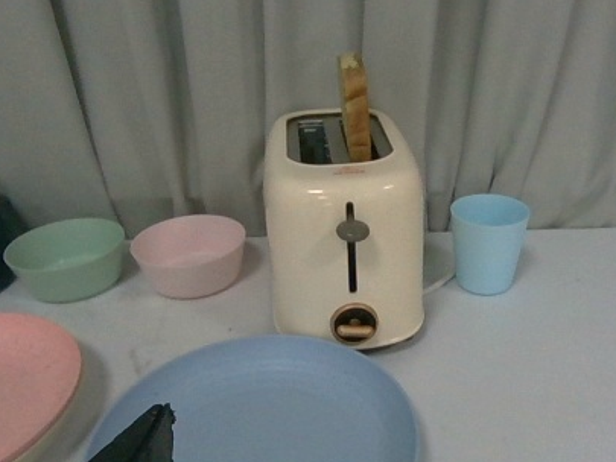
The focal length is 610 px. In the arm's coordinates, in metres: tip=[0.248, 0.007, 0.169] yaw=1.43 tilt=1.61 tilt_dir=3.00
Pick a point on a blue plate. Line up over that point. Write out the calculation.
Blue plate: pixel (263, 455)
Going straight down, the gripper lands: below the picture
Gap right in the picture ≈ -0.076 m
Gap up in the picture ≈ 0.242 m
Picture right, in the arm's axes = (cos(yaw), sin(yaw)) = (cos(1.43), sin(1.43)) = (0.140, 0.990)
Picture up, in the arm's axes = (-sin(yaw), cos(yaw)) = (-0.990, 0.140)
Move = gap right × picture right + gap up × picture up = -0.076 × (0.140, 0.990) + 0.242 × (-0.990, 0.140) = (-0.250, -0.041) m
New position = tip + move = (0.248, 0.007) + (-0.250, -0.041) = (-0.002, -0.034) m
Distance to move = √((-0.250)² + (-0.041)²) = 0.253 m
Lined up already (within 0.02 m)? 0.253 ≥ 0.02, so no
